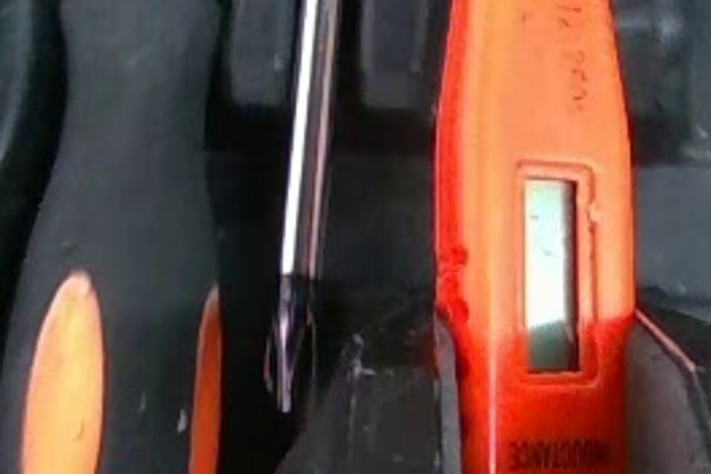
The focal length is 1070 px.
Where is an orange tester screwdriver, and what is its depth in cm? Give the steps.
Location: (534, 157)
Endpoints: (436, 222), (630, 219)
Size in the image = √((630 - 436)² + (222 - 219)²) = 194 px
True size ≈ 1.8 cm
Distance from the camera = focal length × true size / size in the image = 1070 × 1.8 / 194 = 9.9 cm
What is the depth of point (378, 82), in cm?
12.3
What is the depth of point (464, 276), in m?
0.094
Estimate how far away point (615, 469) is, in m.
0.093
